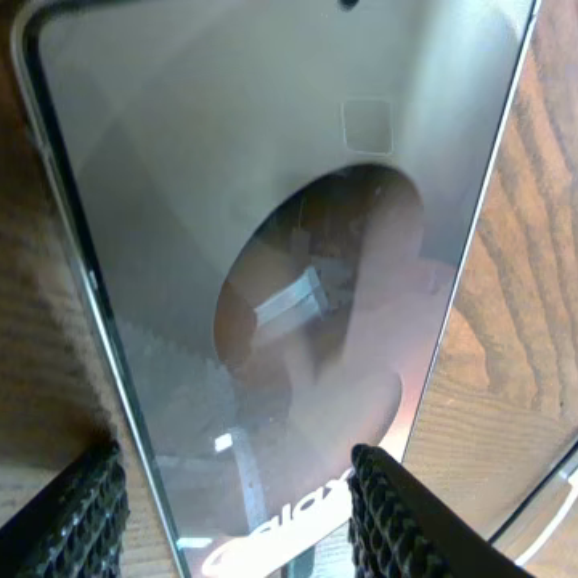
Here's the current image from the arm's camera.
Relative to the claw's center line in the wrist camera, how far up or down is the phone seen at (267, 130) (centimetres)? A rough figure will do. Around 6 centimeters up, I think.
